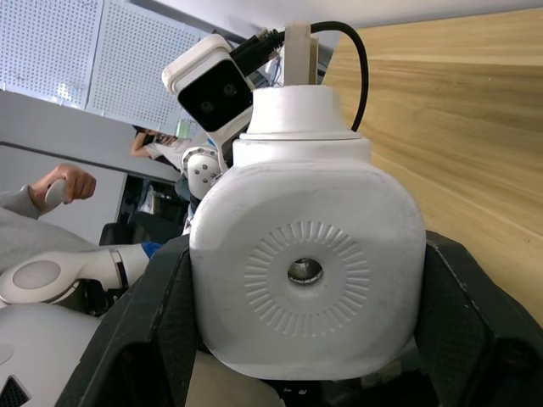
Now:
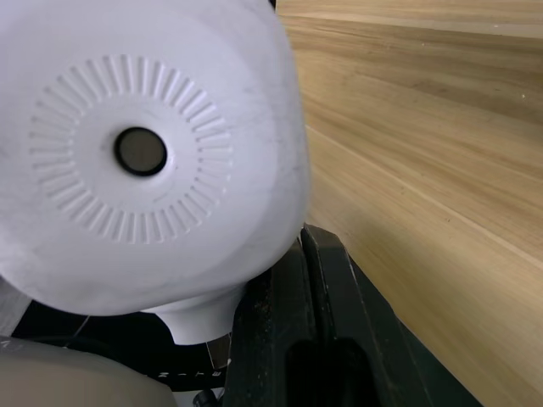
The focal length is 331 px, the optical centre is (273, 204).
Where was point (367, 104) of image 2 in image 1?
[439, 136]
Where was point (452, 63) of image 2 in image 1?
[520, 94]
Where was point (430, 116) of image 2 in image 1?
[502, 144]
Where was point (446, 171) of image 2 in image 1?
[522, 195]
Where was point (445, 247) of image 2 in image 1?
[527, 266]
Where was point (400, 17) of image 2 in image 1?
[464, 55]
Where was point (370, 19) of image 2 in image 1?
[436, 58]
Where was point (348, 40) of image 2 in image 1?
[416, 78]
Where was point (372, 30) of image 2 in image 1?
[439, 68]
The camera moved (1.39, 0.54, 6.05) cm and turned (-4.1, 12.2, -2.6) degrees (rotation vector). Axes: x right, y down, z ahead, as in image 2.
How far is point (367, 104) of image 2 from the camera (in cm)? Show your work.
In image 1: (439, 136)
Lens distortion: small
Corrected for the turn = (439, 136) rotated by (4.1, -12.2, 2.6) degrees = (363, 123)
Disparity in y = 123 − 104 = 19 px
Pixels from centre = 123 − 204 = -81 px
Depth = (focal length × move down − pixels from centre × move ahead) ÷ disparity = (331 × 0.54 − (-81) × 6.05) ÷ 19 = (178.74 − (-490.05)) ÷ 19 = 668.79 ÷ 19 = 35.2 cm
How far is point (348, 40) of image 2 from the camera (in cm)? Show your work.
In image 1: (416, 78)
Lens distortion: small
Corrected for the turn = (416, 78) rotated by (4.1, -12.2, 2.6) degrees = (347, 65)
Disparity in y = 65 − 40 = 25 px
Pixels from centre = 65 − 204 = -139 px
Depth = (focal length × move down − pixels from centre × move ahead) ÷ disparity = (331 × 0.54 − (-139) × 6.05) ÷ 25 = (178.74 − (-840.95)) ÷ 25 = 1019.69 ÷ 25 = 40.8 cm
